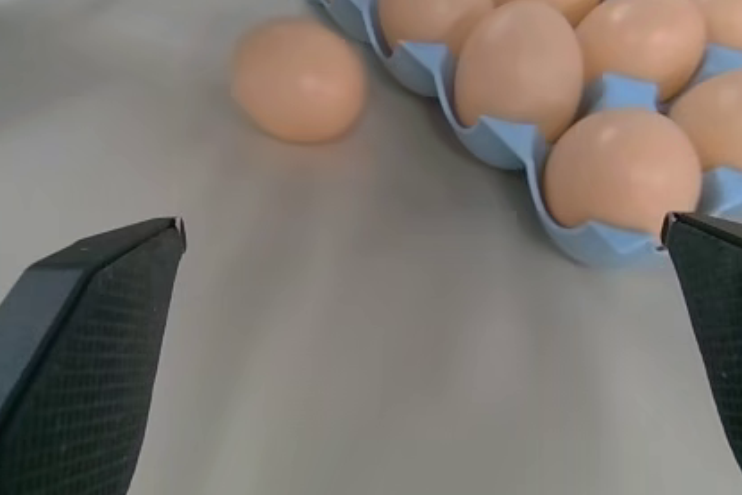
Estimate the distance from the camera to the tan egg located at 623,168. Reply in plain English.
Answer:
Somewhere near 18.4 cm.
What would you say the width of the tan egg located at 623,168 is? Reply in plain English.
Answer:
Just about 4.1 cm.
